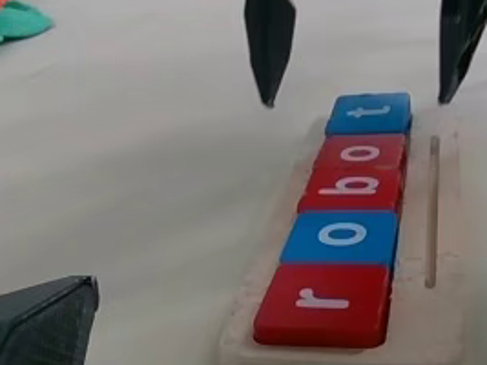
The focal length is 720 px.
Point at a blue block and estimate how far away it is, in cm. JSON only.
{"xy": [323, 238], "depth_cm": 21.4}
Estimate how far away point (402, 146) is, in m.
0.262
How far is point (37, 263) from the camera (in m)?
0.243
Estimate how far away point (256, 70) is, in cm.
30.1
